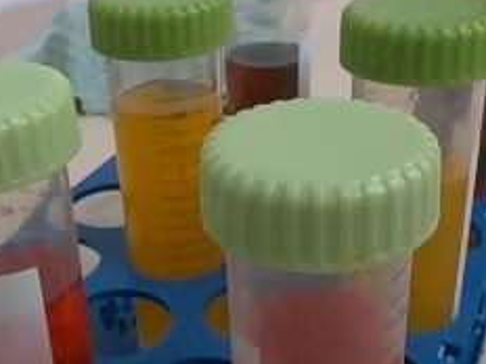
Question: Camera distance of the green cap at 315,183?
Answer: 11.1 centimeters.

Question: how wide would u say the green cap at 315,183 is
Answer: 3.3 centimeters.

